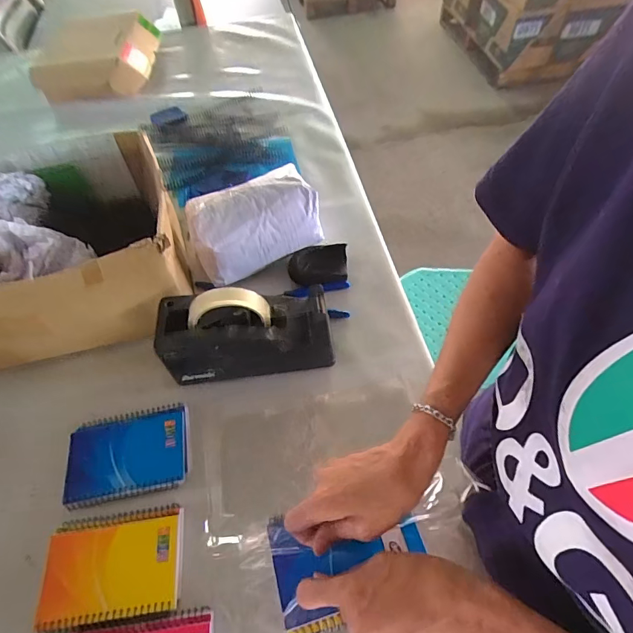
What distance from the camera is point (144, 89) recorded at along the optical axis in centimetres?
90.6

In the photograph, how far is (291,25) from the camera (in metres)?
1.085

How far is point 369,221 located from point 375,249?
6.3 cm

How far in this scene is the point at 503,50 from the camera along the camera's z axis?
1.891 m

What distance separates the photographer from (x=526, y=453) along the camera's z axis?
277 millimetres

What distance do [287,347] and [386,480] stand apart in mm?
201

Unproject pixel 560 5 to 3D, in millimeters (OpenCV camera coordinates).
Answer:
(992, -1265, 1699)

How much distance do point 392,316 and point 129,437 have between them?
1.185ft

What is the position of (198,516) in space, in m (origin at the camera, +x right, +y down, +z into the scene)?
(-0.123, 0.209, 0.435)

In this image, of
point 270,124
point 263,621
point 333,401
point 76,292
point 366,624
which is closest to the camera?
point 366,624

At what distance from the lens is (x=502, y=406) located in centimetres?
30.6

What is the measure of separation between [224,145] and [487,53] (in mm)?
1875

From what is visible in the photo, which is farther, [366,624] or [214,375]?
[214,375]

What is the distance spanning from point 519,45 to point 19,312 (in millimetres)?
2209

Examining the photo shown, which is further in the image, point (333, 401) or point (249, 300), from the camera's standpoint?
point (333, 401)

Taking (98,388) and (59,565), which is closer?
(59,565)

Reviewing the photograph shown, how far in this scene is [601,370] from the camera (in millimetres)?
213

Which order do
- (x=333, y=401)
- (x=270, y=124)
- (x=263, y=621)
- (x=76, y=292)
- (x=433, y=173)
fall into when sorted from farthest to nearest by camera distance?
(x=433, y=173)
(x=270, y=124)
(x=333, y=401)
(x=76, y=292)
(x=263, y=621)

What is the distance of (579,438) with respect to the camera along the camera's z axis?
0.226m

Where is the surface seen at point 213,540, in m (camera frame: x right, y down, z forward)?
(-0.104, 0.226, 0.421)

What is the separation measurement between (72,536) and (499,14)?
7.694ft

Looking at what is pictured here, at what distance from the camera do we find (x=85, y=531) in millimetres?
421

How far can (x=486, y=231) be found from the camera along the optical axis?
1.709 meters
